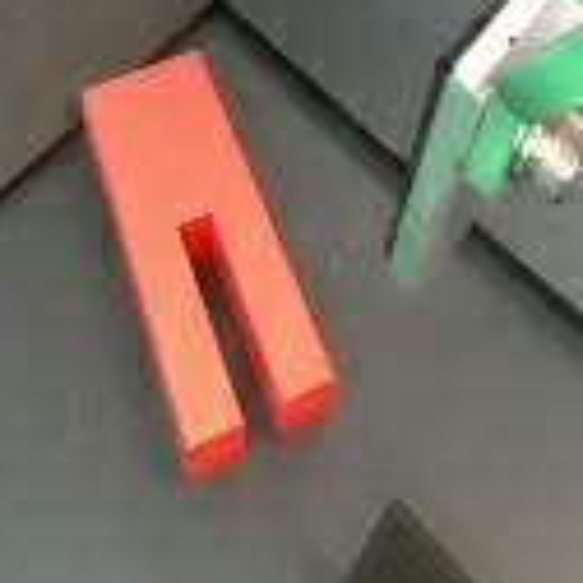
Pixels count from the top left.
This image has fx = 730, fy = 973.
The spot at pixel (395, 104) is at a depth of 36 cm.
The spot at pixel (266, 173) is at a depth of 36 cm.
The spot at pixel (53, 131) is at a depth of 35 cm.
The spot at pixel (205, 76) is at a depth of 35 cm.
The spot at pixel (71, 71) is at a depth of 35 cm.
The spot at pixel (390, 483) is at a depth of 30 cm.
